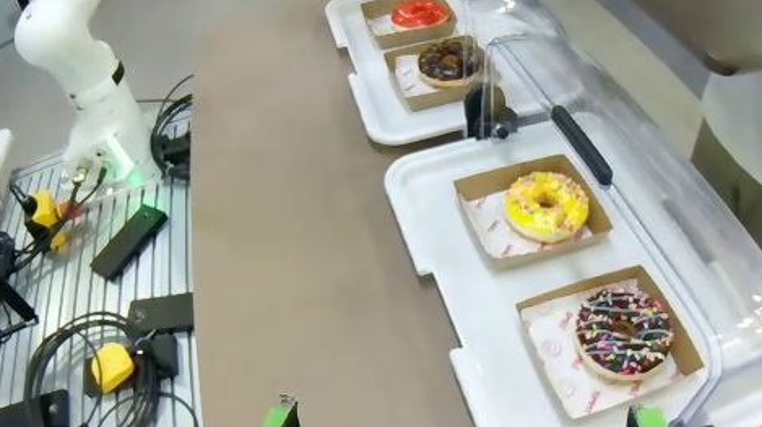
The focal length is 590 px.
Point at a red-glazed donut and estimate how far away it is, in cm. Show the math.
Location: (418, 13)
Opposite edges: (393, 12), (449, 12)
Apparent size = 449 - 393 = 56 px
Real size ~ 9.3 cm
Distance from the camera = focal length * real size / apparent size = 590 * 9.3 / 56 = 98.0 cm
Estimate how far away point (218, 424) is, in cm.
54.1
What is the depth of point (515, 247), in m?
0.632
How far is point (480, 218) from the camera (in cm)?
66.9
